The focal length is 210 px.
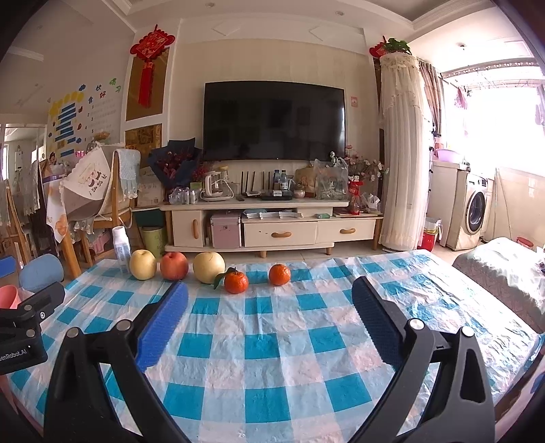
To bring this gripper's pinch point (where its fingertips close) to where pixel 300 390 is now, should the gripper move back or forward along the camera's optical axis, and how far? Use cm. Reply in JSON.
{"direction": "forward", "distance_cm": 8.5}

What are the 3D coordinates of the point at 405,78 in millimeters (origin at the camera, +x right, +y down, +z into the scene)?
(1144, -1213, 1159)

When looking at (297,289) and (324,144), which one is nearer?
(297,289)

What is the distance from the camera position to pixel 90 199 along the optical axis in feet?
3.329

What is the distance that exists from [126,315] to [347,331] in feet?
1.451

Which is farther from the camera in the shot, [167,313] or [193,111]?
[193,111]

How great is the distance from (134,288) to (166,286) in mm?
92

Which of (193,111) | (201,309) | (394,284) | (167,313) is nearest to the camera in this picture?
(167,313)

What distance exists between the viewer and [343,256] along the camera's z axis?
161.1 cm

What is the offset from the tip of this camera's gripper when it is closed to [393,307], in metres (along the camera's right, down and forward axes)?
(0.055, 0.002, -0.053)

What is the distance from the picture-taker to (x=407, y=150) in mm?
1351

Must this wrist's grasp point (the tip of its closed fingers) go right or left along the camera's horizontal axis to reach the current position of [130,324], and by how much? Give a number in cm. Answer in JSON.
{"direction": "left", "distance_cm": 5.8}

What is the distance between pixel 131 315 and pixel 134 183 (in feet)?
4.561

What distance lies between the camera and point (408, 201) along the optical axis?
1.442 meters

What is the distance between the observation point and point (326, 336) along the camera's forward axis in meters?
0.317

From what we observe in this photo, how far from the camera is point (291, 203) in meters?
1.535

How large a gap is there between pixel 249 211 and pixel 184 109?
1076mm

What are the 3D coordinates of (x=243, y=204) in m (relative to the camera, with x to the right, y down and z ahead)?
(-0.186, -0.129, 1.500)

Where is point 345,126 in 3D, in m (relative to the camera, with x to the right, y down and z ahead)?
(0.686, -0.868, 1.661)

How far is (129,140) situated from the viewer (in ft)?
4.985

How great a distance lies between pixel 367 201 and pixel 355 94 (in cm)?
105.8

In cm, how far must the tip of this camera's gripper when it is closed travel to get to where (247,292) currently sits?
35.3

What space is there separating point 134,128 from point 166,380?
201.7cm

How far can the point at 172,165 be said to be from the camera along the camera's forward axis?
56.64 inches

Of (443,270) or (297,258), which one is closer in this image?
(443,270)

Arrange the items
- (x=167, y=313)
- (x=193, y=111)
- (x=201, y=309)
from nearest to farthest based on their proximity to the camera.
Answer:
1. (x=167, y=313)
2. (x=201, y=309)
3. (x=193, y=111)

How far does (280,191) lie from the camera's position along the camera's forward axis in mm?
1590
